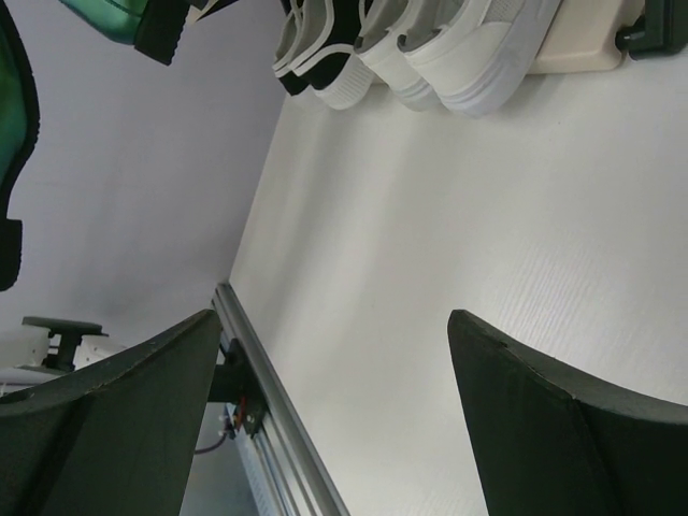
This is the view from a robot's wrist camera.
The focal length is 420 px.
Q1. In the camera view, which horizontal direction from the sole seen at (x=500, y=80) is the gripper in?
A1. left

Q2. As seen in the picture, which way should the gripper move horizontally to close the gap between itself and the chunky white sneaker seen at (x=474, y=48)?
A2. right

Q3. Does pushing the gripper 10 centimetres ahead make its fingertips undershoot the chunky white sneaker seen at (x=474, y=48)?
A3. Yes.

